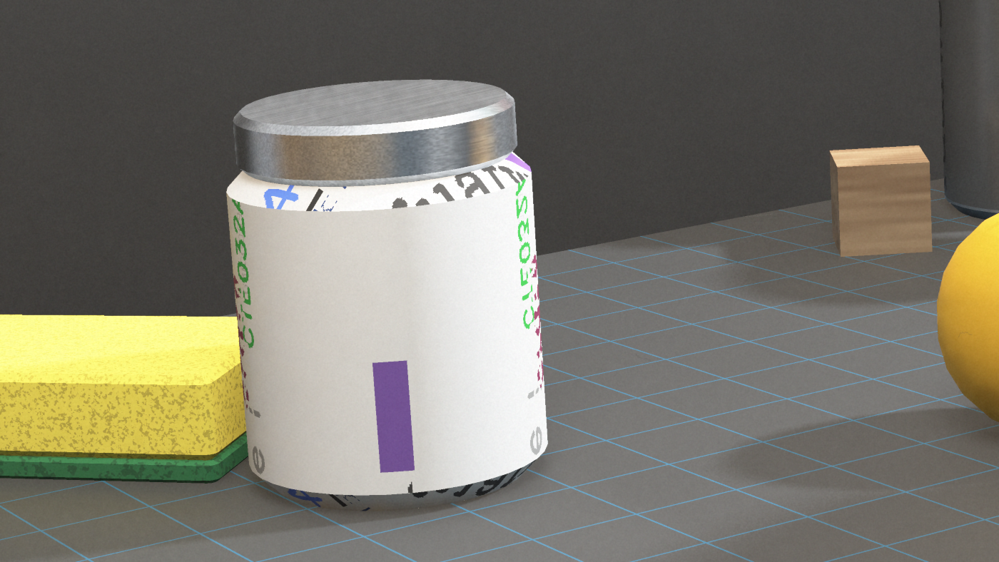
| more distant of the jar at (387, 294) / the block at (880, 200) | block |
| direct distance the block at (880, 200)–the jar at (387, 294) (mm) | 304 |
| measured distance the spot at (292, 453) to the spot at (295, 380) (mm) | 20 |
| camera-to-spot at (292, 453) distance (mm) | 743 |
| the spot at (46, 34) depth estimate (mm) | 1246 |
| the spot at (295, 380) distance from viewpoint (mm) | 737 |
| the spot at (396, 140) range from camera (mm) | 720 |
